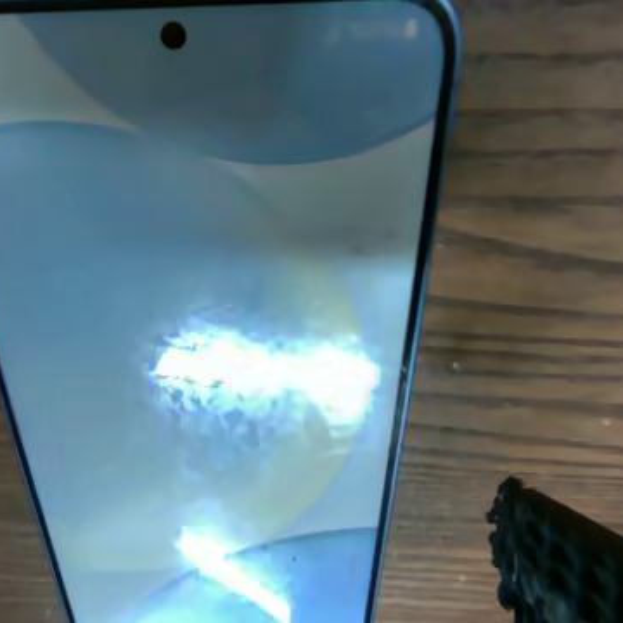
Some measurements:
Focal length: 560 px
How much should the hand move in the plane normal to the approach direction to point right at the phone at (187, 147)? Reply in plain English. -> The sideways and vertical offset from the gripper's axis to the phone at (187, 147) is 0.006 m to the left and 0.058 m up.
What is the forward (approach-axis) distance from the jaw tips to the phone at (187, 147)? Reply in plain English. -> Only counting the approach direction, the phone at (187, 147) is forward of the fingertip plane by 0.013 m.
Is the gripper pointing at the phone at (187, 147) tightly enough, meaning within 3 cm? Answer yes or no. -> no
